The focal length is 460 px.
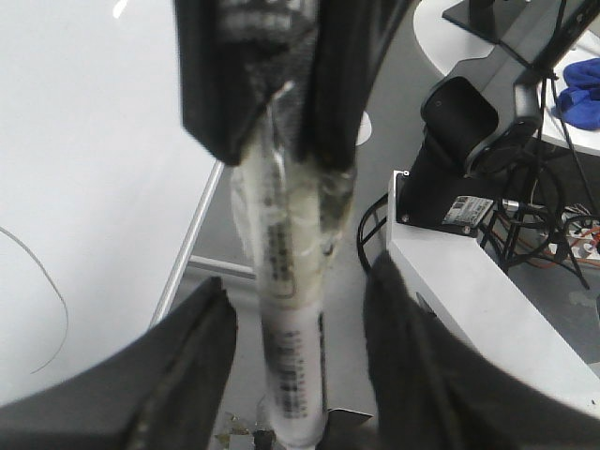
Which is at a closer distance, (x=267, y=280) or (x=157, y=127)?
(x=267, y=280)

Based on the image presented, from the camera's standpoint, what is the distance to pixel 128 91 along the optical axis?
494 mm

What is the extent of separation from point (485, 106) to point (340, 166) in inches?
15.09

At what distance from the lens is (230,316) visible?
0.105 m

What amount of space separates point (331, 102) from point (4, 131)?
1.229 ft

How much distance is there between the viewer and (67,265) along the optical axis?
1.322ft

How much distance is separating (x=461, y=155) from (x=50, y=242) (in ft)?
1.257

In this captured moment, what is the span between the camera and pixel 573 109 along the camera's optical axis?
853 mm

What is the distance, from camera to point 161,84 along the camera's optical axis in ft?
1.785

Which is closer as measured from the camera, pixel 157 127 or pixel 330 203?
pixel 330 203

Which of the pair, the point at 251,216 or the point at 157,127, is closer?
the point at 251,216

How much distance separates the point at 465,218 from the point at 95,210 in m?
0.405

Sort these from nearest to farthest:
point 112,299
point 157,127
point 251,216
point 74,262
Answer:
point 251,216 → point 74,262 → point 112,299 → point 157,127

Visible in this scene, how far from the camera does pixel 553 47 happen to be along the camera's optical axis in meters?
0.389

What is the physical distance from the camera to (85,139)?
0.437 meters

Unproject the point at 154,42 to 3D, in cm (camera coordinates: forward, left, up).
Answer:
(54.1, 17.1, 18.9)

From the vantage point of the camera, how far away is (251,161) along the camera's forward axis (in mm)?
86

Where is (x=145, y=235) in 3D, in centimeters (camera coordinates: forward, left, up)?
(49.7, 16.7, -3.4)

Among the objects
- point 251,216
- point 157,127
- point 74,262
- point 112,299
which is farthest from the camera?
point 157,127

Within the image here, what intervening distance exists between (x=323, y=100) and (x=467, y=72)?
1.353 feet

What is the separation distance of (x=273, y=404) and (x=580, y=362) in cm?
50.7

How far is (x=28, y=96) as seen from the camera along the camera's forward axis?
1.277 feet

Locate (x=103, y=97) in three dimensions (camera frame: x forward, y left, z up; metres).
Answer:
(0.461, 0.196, 0.106)
